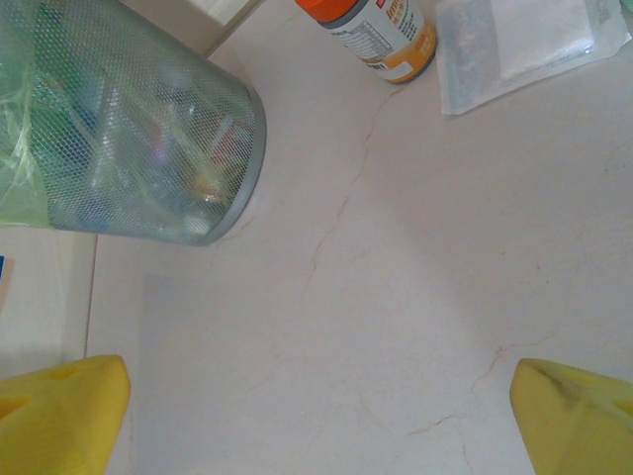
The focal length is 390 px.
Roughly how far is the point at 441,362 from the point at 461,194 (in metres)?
0.11

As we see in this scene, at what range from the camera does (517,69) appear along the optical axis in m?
0.25

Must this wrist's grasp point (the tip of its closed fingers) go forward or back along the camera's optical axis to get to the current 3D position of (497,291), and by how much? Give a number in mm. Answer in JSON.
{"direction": "forward", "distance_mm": 141}

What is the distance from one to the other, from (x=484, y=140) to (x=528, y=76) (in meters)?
0.04

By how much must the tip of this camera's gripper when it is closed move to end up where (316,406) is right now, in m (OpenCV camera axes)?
(0.000, 0.103, 0.219)

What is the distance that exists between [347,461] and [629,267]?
221 millimetres

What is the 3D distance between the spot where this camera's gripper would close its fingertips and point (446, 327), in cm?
18.1

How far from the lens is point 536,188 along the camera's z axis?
23.1 cm

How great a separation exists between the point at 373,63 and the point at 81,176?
9.61 inches

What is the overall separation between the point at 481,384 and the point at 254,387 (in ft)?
0.70

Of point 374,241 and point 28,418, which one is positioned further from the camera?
point 374,241

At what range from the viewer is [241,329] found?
395mm

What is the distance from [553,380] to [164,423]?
1.599 ft

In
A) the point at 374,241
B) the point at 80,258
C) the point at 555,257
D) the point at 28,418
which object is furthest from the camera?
the point at 80,258

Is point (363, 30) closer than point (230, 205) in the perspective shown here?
Yes

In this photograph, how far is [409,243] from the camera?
0.28 meters

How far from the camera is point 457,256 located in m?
0.26

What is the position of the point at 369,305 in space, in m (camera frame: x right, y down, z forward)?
(0.042, 0.052, 0.296)

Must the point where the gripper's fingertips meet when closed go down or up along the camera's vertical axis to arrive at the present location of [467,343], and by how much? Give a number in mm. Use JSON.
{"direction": "down", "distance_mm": 33}

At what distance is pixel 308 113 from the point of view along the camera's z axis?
1.266 feet

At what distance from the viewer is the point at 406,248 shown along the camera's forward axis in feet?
0.93

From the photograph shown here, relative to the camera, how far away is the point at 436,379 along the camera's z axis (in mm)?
251

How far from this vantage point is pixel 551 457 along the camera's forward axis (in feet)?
0.26

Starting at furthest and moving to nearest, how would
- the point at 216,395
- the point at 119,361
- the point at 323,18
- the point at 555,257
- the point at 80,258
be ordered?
the point at 80,258 > the point at 216,395 > the point at 323,18 > the point at 555,257 > the point at 119,361

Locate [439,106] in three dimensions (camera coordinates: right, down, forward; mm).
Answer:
(92, -97, 285)

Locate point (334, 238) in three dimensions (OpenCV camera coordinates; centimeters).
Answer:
(1.7, 0.1, 33.2)

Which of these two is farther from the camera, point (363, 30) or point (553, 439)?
point (363, 30)
